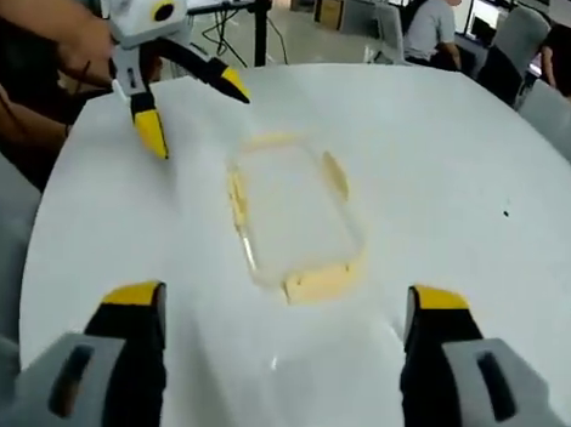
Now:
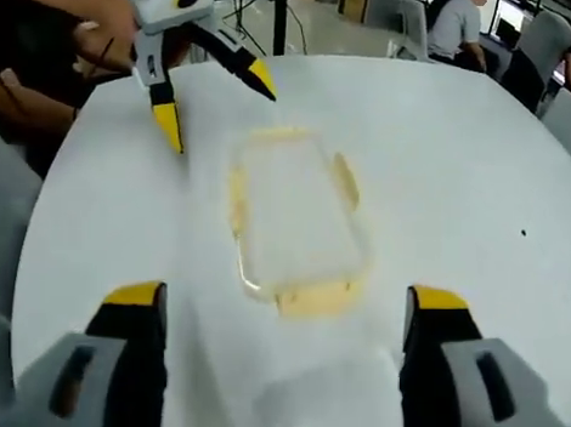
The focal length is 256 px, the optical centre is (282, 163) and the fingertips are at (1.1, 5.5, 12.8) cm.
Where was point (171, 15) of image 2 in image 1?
[149, 28]
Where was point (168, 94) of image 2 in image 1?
[148, 102]
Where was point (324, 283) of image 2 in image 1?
[325, 267]
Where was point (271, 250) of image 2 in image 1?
[272, 241]
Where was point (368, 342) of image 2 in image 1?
[368, 316]
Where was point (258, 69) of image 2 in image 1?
[231, 77]
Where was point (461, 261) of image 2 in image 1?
[450, 244]
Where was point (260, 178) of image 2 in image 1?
[255, 179]
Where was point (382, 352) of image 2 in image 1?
[381, 323]
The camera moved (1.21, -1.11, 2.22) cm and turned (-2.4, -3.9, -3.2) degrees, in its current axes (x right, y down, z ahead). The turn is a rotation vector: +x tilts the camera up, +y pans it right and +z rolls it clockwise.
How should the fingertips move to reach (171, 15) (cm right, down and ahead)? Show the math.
Same point in image 1: (149, 28)
Lens distortion: too large to triangulate
Depth by eye ≈ 19.7 cm
Right of the camera ≈ -10.6 cm
Down from the camera ≈ -14.2 cm
From the fingertips = (right, down, depth) - fingertips = (-10.6, -14.2, 19.7) - (1.1, 5.5, 12.8) = (-11.7, -19.7, 6.9) cm
Would closing now pinch that exact spot? no
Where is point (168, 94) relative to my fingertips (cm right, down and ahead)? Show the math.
Same point in image 1: (148, 102)
Lens distortion: too large to triangulate
Depth by eye ≈ 21.7 cm
Right of the camera ≈ -10.8 cm
Down from the camera ≈ -6.6 cm
From the fingertips = (right, down, depth) - fingertips = (-10.8, -6.6, 21.7) - (1.1, 5.5, 12.8) = (-11.9, -12.1, 8.9) cm
Would closing now pinch that exact spot? no
